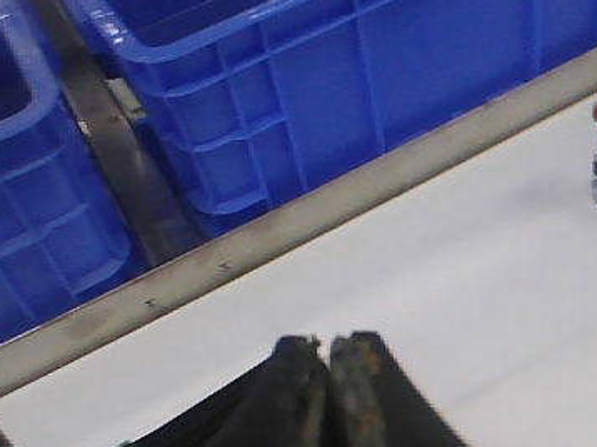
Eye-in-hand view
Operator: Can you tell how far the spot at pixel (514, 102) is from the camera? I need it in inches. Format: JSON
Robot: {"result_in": 24.0}
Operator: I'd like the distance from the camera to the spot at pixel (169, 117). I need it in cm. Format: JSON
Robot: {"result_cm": 50.9}
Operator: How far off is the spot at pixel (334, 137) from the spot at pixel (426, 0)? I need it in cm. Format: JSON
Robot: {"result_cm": 11.0}
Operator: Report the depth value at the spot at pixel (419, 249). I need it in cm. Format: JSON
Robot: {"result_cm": 55.2}
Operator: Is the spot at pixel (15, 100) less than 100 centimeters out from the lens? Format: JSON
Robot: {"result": true}
